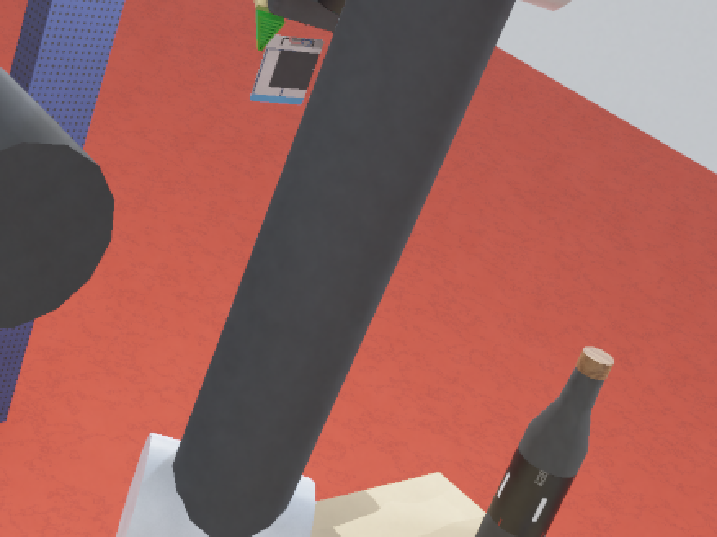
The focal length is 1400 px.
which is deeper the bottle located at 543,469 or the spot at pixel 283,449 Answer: The bottle located at 543,469 is farther.
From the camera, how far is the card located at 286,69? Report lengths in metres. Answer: Roughly 1.351 meters from the viewpoint.
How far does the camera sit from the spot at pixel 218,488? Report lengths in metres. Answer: Looks like 0.838 meters.
